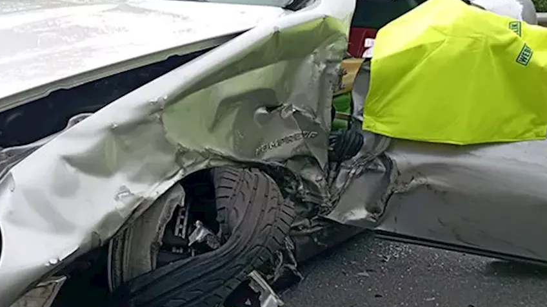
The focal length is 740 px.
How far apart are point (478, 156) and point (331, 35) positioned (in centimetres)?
73

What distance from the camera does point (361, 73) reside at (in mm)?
2572

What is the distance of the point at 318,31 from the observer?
2168 mm

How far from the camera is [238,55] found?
182 cm

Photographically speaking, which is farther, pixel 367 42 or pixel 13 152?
pixel 367 42

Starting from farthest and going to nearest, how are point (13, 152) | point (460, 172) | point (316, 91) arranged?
point (460, 172) > point (316, 91) > point (13, 152)

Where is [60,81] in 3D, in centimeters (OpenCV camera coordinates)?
(-45, -15, 153)

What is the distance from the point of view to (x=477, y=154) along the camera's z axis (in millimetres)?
2598

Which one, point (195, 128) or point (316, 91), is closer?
point (195, 128)

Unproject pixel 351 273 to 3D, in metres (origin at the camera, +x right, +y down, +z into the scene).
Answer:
(0.32, 0.49, 3.06)

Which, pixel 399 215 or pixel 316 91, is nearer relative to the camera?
pixel 316 91

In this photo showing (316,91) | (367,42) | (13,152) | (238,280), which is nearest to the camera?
(13,152)

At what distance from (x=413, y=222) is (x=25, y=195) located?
1.63 meters

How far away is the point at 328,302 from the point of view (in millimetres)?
2784

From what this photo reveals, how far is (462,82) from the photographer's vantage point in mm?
2499

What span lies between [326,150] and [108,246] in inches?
33.3

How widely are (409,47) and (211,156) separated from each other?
1019 mm

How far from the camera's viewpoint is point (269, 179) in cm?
200

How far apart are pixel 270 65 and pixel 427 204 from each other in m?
0.94

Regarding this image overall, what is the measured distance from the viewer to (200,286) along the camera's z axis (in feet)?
5.60

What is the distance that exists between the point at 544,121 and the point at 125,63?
163 centimetres

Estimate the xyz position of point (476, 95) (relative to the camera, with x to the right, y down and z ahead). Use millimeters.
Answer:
(672, -193, 2516)

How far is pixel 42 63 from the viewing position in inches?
63.9
